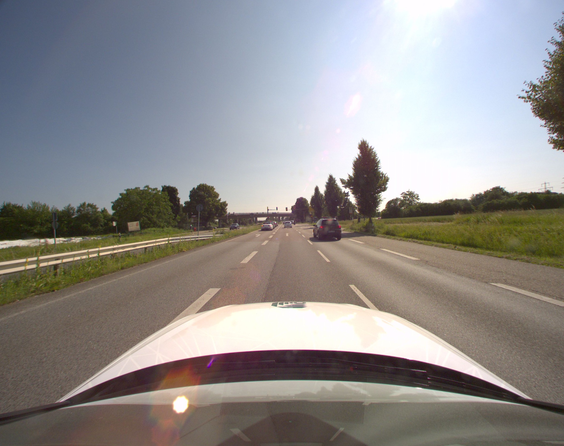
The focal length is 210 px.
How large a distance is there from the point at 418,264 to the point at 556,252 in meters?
5.89

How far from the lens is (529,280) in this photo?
5050mm

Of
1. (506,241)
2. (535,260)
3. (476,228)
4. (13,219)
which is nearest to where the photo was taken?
(535,260)

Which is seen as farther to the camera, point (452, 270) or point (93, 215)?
point (93, 215)

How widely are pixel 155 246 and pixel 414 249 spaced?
41.1ft

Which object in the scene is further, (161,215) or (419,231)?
(161,215)

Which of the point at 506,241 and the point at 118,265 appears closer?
the point at 118,265

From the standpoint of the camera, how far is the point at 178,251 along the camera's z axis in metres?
11.5

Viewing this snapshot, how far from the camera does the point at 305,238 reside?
18962 mm

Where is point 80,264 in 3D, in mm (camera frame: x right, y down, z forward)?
(-7058, 1455, 7240)

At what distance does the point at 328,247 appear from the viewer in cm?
1217

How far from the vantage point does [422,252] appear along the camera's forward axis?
9.66 m

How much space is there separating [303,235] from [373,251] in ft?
41.9

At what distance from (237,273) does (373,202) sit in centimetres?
2382

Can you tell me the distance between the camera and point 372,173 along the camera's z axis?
26.1 m

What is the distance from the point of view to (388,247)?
11.3 meters

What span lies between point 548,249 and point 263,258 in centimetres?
1128

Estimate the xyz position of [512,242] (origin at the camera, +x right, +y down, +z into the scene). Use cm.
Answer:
(1083, 95, 1011)

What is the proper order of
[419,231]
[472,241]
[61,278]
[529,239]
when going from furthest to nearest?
[419,231] → [472,241] → [529,239] → [61,278]

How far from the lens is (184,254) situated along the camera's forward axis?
1049 cm

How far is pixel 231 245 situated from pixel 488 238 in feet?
47.5

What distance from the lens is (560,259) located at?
7.46 meters

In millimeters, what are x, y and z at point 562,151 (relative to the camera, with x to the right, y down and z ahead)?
(10194, -2569, 7789)
